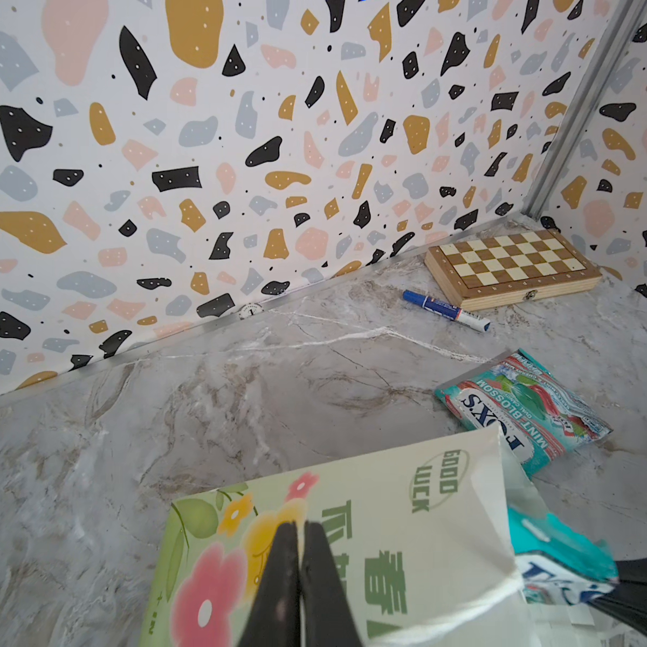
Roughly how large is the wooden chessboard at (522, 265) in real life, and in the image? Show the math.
Actual size ≈ 24.8 cm
Edge pixels: (437, 280), (582, 255)
Apparent size = √((582 − 437)² + (280 − 255)²) = 147 px
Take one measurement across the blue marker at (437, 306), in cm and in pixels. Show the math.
Actual size ≈ 12.9 cm
Edge pixels: (403, 293), (488, 327)
Apparent size = √((488 − 403)² + (327 − 293)²) = 92 px
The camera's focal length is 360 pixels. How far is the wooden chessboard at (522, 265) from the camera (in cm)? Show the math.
Depth = focal length × actual size / apparent size = 360 × 24.8 / 147 = 60.7 cm
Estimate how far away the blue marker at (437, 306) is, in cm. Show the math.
Depth = focal length × actual size / apparent size = 360 × 12.9 / 92 = 50.5 cm
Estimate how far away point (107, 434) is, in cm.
43.5
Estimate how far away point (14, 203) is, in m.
0.356
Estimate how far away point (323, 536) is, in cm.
8.7
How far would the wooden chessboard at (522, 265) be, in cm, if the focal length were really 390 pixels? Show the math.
Depth = focal length × actual size / apparent size = 390 × 24.8 / 147 = 65.8 cm
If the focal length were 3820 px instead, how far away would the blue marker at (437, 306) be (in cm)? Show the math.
Depth = focal length × actual size / apparent size = 3820 × 12.9 / 92 = 535.6 cm
